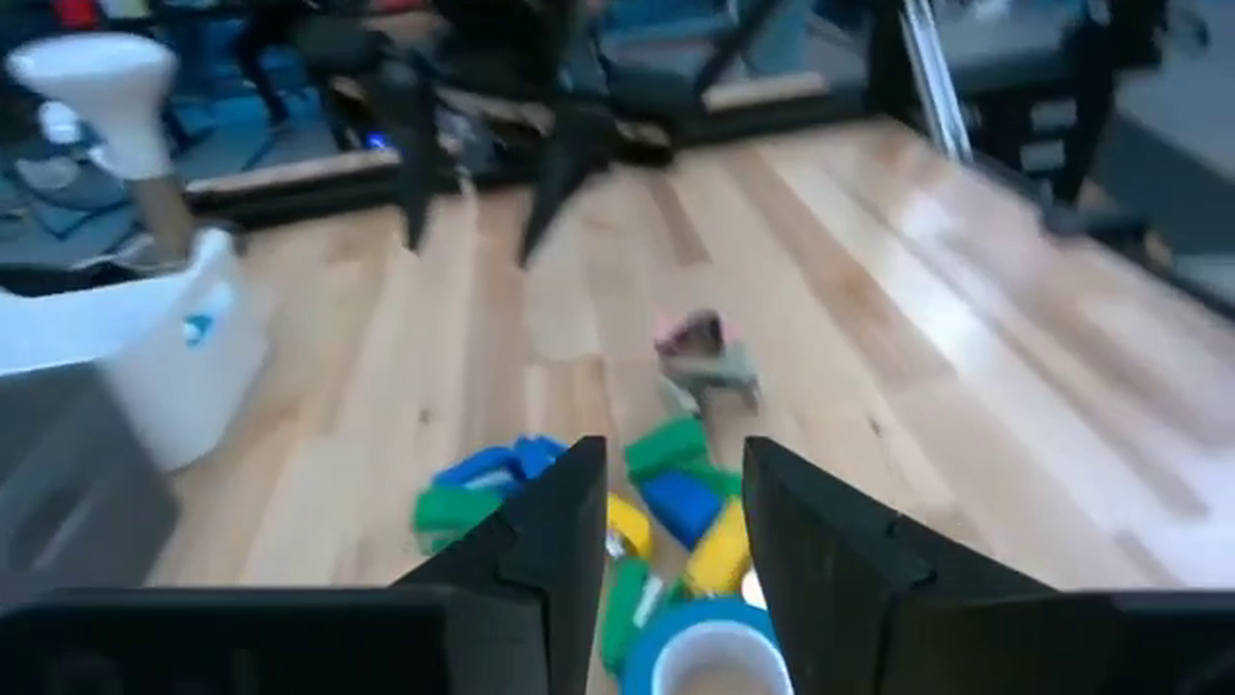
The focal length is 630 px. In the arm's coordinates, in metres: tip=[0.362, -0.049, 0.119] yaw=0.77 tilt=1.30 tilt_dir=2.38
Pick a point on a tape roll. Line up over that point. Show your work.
Tape roll: pixel (705, 647)
Where the gripper would land: below the image
Gap right in the image: about -0.001 m
Gap up in the image: about 0.033 m
Image right, in the arm's axes = (cos(yaw), sin(yaw)) = (cos(0.77), sin(0.77)) = (0.718, 0.696)
Image up, in the arm's axes = (-sin(yaw), cos(yaw)) = (-0.696, 0.718)
Move = gap right * image right + gap up * image up = -0.001 * (0.718, 0.696) + 0.033 * (-0.696, 0.718) = (-0.024, 0.023) m
Goal = tip + move = (0.362, -0.049) + (-0.024, 0.023) = (0.338, -0.026) m
Distance to move = sqrt((-0.024)^2 + 0.023^2) = 0.033 m
Already lined up (within 0.02 m)? 0.033 >= 0.02, so no
